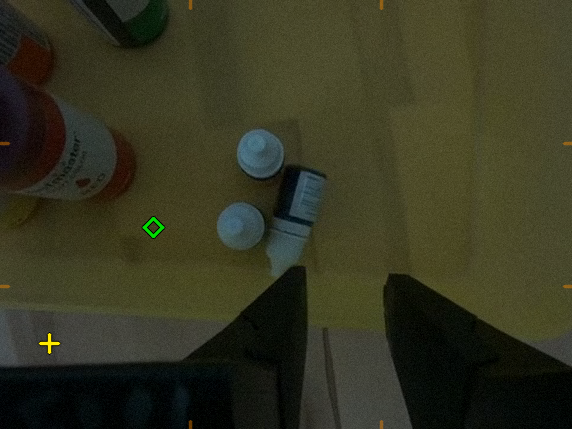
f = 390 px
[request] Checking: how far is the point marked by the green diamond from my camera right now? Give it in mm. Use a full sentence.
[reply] From the viewpoint of this photo, the point marked by the green diamond is 181 mm away.
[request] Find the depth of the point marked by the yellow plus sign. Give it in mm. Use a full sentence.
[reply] From where the picture was taken, the point marked by the yellow plus sign is about 179 mm away.
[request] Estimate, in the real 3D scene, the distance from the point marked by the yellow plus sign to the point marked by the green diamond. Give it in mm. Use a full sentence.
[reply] The segment joining the point marked by the yellow plus sign and the point marked by the green diamond has a length of 69 mm.
